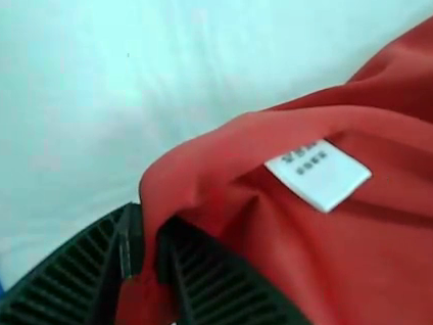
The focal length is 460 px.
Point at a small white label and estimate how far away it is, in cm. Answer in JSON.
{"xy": [316, 175], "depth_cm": 13.5}
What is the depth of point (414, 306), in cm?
14.0
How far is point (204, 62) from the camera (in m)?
0.156
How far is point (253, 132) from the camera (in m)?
0.133
